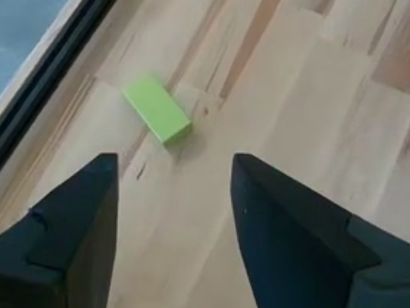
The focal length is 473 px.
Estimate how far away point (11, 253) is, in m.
0.062
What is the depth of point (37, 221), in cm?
7.1
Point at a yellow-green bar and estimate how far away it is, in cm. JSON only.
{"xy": [156, 109], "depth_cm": 38.4}
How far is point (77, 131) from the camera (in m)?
0.402
